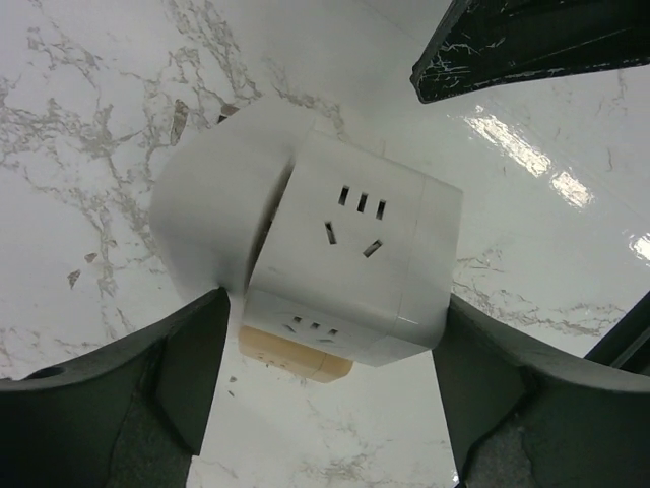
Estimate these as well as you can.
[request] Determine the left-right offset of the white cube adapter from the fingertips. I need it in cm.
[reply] Right 0.2 centimeters.
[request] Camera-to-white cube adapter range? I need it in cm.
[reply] 12.4 centimeters.
